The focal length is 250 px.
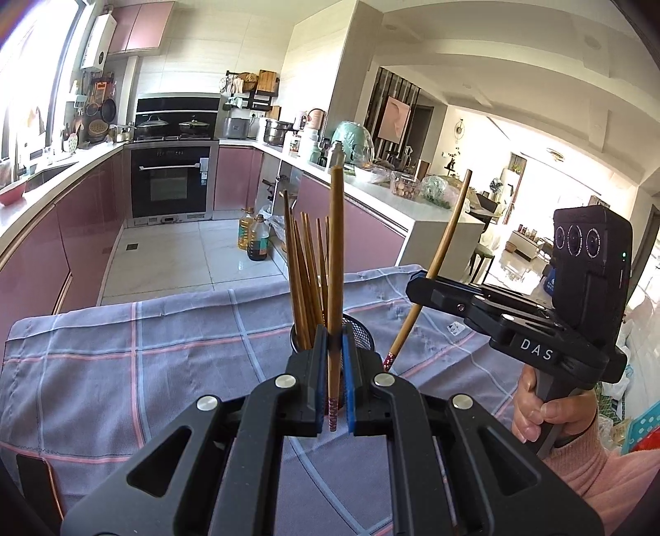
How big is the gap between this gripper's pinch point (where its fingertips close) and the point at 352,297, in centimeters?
34.3

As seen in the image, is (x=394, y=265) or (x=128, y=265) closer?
(x=394, y=265)

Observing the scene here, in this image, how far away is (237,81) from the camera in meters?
1.972

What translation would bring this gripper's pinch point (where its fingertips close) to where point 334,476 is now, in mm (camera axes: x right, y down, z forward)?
(2, 183, 66)

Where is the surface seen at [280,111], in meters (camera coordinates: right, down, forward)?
(-0.543, -1.619, 2.256)

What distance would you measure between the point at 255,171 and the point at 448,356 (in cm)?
221.2

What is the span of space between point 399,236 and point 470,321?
0.721 meters

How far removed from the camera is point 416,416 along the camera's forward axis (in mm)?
60

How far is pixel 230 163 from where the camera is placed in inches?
80.01

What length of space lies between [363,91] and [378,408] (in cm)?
371.9

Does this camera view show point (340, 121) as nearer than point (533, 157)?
Yes

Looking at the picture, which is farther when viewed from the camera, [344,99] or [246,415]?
[344,99]

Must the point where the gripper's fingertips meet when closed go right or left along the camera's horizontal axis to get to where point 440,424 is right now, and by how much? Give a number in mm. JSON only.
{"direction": "right", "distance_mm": 34}

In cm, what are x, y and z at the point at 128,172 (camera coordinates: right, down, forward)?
(-172.8, -80.2, 152.0)

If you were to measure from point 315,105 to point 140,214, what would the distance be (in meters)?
1.796

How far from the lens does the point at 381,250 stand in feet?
2.989

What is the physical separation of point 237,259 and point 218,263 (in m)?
0.159

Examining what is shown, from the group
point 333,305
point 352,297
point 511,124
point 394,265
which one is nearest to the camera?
point 333,305

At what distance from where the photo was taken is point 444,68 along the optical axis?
2320mm

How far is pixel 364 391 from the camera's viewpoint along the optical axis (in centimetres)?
7.6

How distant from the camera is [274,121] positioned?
71.69 inches

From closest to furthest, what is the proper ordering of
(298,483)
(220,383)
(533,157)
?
(298,483) < (220,383) < (533,157)

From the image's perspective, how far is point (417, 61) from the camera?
85.59 inches

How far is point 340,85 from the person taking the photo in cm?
151.4

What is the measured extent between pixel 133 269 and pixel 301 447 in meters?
1.799

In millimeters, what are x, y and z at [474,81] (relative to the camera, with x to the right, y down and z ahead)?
(1922, -2522, 2354)

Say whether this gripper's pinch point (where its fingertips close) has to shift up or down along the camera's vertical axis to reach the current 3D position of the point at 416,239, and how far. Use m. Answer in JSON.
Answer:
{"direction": "up", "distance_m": 0.126}
